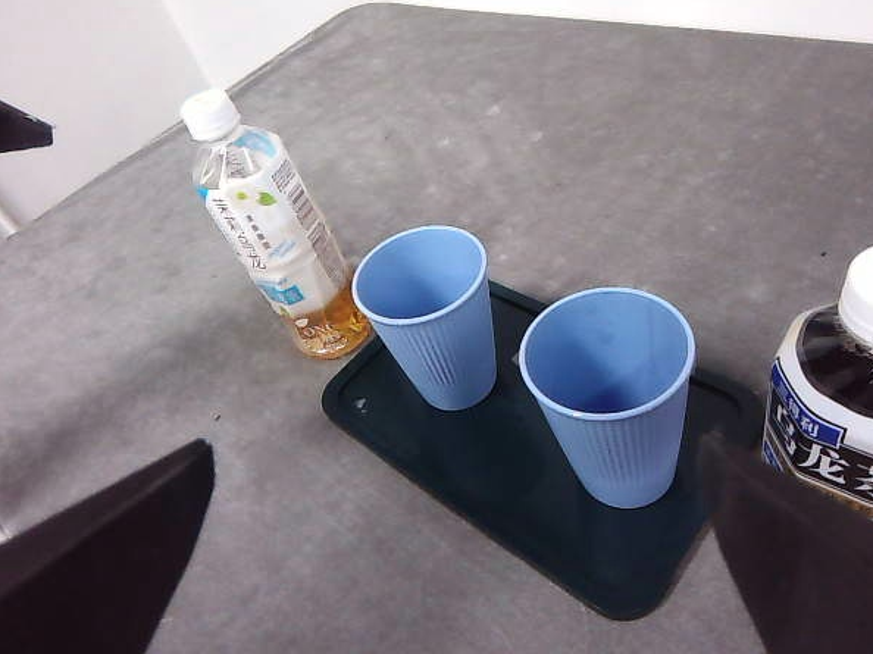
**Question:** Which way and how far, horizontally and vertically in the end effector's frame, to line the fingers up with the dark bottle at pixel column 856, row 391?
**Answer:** Right by 12.2 centimetres, then down by 2.9 centimetres.

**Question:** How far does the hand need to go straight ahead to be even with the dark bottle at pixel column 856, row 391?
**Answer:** ~7.6 centimetres.

